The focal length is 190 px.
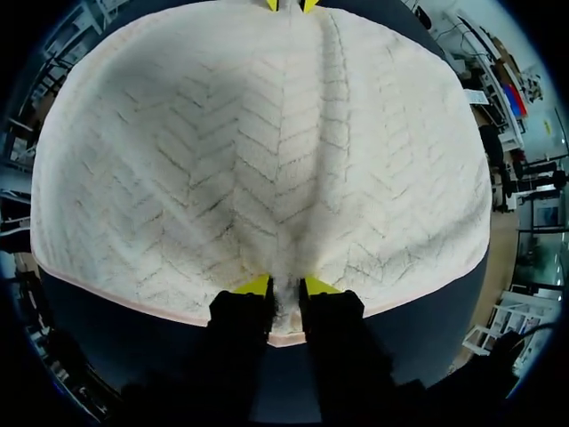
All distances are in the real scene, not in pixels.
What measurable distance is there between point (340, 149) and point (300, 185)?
0.04 m

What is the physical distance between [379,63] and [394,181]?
0.414 ft

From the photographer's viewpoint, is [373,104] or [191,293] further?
[373,104]

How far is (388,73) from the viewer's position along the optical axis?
12.6 cm

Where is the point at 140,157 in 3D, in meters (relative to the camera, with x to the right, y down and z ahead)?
(-0.104, -0.039, 0.097)

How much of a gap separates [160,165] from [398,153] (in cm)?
17.0

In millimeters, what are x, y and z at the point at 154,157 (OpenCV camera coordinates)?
(-92, -37, 100)

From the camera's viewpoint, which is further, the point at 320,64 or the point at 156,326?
the point at 320,64

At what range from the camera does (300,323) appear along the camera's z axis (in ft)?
0.34

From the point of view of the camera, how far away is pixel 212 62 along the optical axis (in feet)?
0.36

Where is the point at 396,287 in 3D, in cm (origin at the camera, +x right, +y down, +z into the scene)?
(7.8, 5.5, 11.3)

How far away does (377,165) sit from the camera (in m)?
0.11

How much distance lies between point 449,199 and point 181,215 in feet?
0.71

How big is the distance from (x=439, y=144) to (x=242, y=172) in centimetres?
18.1

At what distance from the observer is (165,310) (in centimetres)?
9.8

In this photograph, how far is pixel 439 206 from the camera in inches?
4.90

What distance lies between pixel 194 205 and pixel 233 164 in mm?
35

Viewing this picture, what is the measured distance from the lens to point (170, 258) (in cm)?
10.1

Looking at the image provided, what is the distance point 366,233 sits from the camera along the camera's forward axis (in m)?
0.11

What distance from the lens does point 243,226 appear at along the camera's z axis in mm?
102
